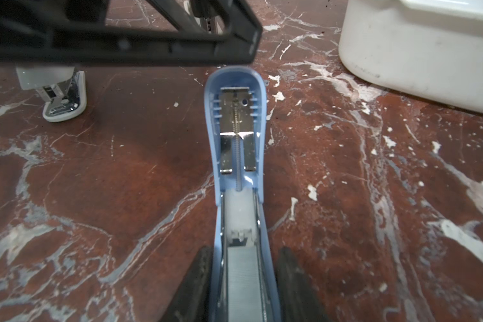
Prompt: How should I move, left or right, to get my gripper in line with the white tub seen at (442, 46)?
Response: right

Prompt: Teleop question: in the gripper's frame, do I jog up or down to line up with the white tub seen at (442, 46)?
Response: up

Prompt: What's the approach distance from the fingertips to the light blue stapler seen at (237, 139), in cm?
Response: around 2.7 centimeters

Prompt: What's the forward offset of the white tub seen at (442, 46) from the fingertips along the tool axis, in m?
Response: around 0.081 meters

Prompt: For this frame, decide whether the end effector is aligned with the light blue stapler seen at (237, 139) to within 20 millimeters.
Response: no

